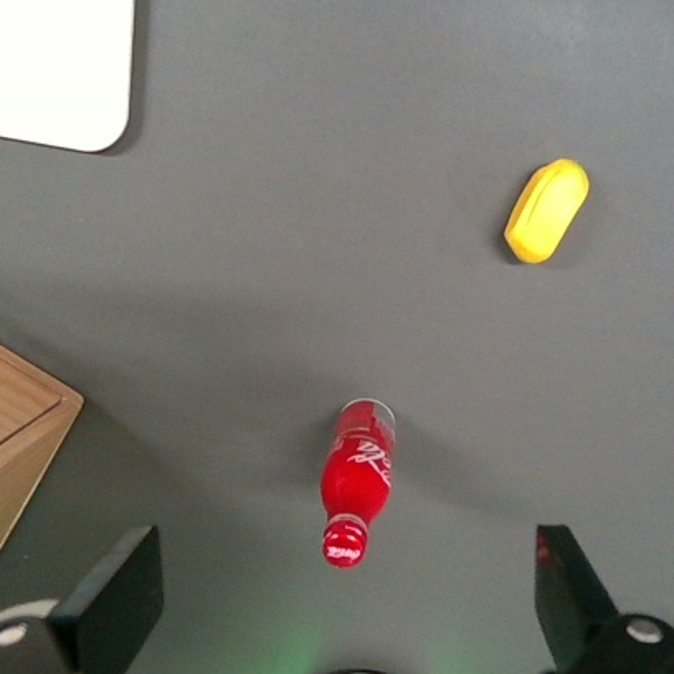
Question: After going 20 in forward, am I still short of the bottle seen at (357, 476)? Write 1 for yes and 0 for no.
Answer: 0

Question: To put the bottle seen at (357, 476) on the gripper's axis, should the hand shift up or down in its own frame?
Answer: down

